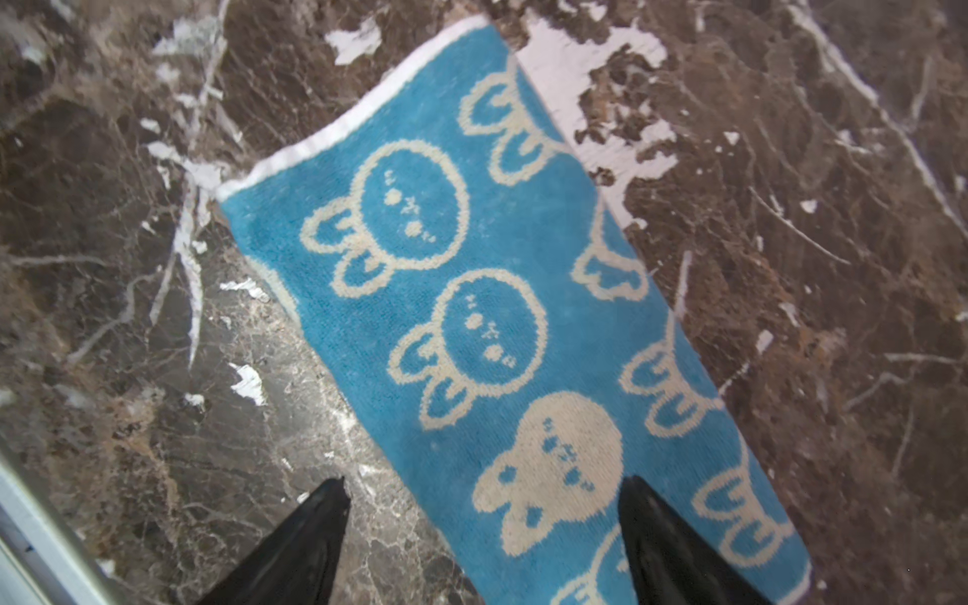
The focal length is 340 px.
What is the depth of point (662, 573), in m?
0.07
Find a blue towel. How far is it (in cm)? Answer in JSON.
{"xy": [428, 234], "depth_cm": 13.9}
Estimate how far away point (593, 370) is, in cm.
14.2
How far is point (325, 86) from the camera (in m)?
0.15
